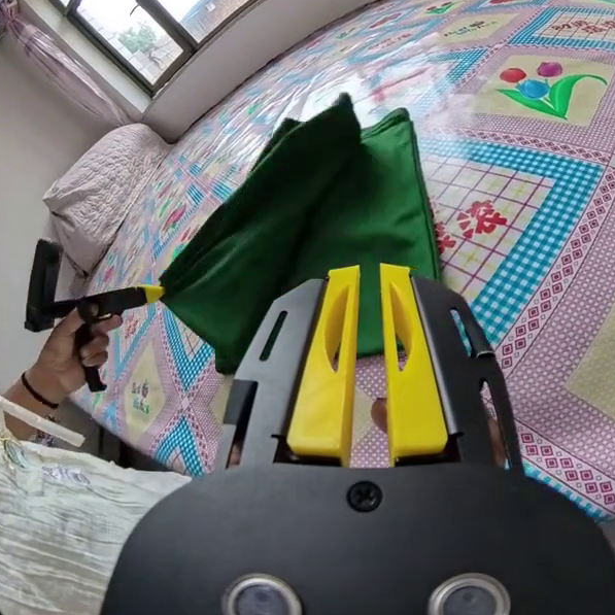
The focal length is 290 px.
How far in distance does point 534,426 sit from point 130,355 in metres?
0.82

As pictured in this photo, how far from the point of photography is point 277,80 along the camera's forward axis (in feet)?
3.49

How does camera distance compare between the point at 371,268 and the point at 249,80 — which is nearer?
the point at 371,268

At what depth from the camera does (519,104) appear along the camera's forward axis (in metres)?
0.24

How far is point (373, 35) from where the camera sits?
70.4cm

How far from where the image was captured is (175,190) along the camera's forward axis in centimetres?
114.7

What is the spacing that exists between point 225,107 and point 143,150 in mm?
927

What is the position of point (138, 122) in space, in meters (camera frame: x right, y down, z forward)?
(-1.543, -1.485, 2.003)

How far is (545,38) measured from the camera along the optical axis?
0.797ft

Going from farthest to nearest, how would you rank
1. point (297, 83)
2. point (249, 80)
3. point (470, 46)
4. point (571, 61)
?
point (249, 80)
point (297, 83)
point (470, 46)
point (571, 61)

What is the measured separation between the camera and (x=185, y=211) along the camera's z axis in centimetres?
87.5

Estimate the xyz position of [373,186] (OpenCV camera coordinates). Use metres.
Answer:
(0.079, -0.152, 0.339)

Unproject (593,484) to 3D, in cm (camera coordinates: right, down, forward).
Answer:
(18.3, 13.3, 11.3)

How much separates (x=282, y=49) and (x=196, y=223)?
161.9 centimetres

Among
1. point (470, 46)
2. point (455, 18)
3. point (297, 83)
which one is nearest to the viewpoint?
point (470, 46)

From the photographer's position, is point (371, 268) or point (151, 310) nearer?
point (371, 268)

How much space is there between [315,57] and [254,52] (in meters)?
0.94

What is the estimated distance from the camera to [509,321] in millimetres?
191

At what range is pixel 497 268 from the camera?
8.31 inches

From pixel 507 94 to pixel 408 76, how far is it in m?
0.25

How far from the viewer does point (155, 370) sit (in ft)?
1.87

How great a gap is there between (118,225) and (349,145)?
2108 mm

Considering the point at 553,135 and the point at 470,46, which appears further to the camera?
the point at 470,46
